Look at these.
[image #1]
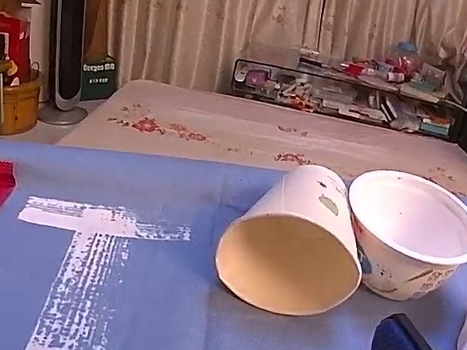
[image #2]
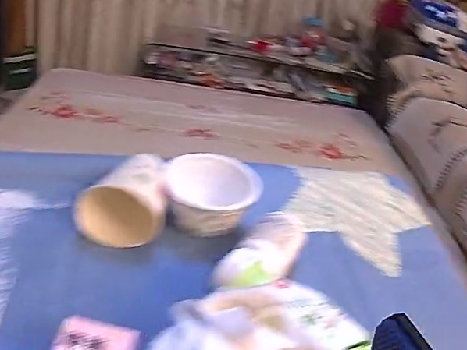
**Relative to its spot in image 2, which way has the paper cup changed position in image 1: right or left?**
right

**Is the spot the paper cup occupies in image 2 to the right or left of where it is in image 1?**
left

